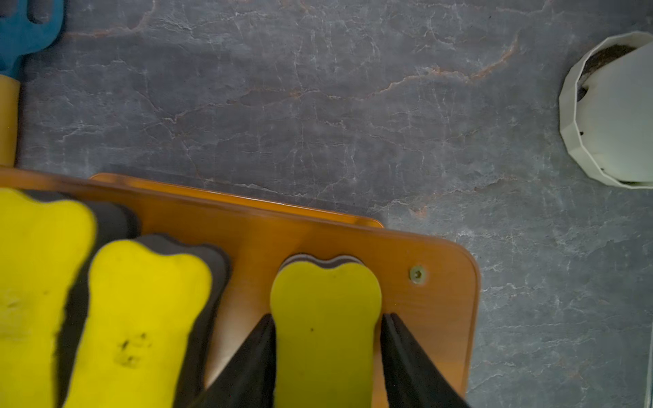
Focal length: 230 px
| camera range to the spot at [379, 106] | 25.3 centimetres. |
| camera range to the spot at [539, 236] | 26.9 centimetres. |
| range to the spot at [453, 127] | 26.1 centimetres. |
| viewer distance to the spot at [96, 141] | 22.6 centimetres. |
